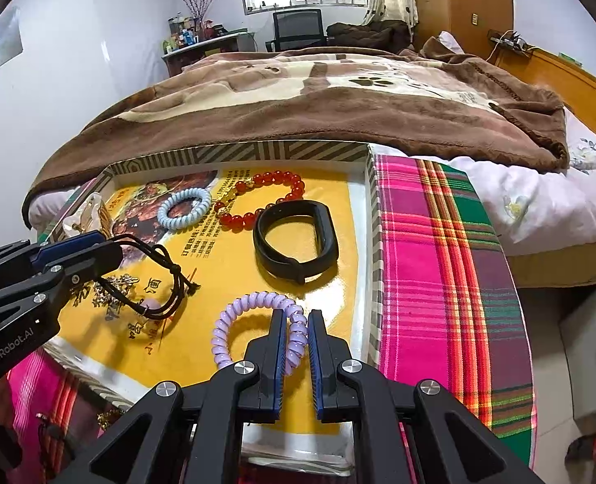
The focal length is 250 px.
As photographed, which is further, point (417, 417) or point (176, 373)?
point (176, 373)

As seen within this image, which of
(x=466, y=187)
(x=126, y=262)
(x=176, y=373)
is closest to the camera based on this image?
(x=176, y=373)

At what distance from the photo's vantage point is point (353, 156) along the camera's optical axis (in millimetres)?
216

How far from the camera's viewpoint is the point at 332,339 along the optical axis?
0.093m

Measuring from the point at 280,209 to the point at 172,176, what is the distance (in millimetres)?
166

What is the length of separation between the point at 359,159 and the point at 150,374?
23.4 cm

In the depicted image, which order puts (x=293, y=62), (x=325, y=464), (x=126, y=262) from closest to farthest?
(x=325, y=464) → (x=126, y=262) → (x=293, y=62)

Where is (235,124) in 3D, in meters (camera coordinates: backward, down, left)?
(-0.461, -0.237, 0.124)

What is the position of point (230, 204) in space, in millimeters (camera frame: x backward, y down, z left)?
(-214, -33, 58)

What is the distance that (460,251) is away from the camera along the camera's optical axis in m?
0.163

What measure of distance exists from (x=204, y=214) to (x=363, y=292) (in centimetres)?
14.2

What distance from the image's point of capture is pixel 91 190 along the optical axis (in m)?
0.238

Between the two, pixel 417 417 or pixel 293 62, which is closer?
pixel 417 417

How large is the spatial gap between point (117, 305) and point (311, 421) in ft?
0.524

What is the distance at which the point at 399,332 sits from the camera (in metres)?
0.131

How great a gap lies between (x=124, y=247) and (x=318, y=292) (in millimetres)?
180

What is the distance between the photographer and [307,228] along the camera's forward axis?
0.188 metres

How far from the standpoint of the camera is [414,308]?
0.140 m

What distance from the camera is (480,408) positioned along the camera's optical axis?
0.090m

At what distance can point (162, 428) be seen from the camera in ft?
0.149

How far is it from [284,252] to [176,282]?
77 mm

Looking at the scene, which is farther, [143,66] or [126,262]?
[143,66]

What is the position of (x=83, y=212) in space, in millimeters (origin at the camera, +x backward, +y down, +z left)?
(-195, -35, 225)
